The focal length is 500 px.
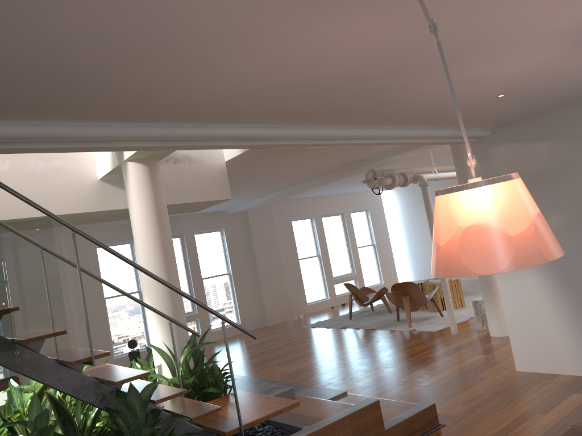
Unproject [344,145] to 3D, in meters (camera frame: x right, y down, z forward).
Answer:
(0.41, -0.56, 3.89)

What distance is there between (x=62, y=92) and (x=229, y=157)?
370cm

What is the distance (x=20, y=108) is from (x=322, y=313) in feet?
33.7

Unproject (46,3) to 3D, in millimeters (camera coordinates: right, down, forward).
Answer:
(-690, -607, 1425)

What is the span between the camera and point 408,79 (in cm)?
278

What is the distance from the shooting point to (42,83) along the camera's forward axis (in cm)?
194

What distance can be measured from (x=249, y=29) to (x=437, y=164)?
9536 millimetres

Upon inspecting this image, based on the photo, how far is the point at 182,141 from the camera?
2.99 metres

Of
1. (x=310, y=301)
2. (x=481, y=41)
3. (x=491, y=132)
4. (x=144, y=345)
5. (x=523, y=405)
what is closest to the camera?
(x=481, y=41)

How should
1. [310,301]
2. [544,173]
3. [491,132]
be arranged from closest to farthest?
1. [544,173]
2. [491,132]
3. [310,301]

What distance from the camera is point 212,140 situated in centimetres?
312

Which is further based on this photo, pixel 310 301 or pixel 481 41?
pixel 310 301

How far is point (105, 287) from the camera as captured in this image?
31.3 ft

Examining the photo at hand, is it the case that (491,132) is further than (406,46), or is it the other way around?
(491,132)

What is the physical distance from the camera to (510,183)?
1.32 m

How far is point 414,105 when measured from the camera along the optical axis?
3.39m

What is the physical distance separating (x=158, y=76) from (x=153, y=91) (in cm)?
18

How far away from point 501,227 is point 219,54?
4.15 ft

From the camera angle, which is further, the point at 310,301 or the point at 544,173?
the point at 310,301

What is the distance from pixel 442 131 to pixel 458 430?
7.89 feet

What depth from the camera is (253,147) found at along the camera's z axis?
11.1 ft

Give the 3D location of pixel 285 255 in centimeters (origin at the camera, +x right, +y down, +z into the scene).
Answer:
(-14, 90, 1207)

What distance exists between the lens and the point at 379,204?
47.3 ft
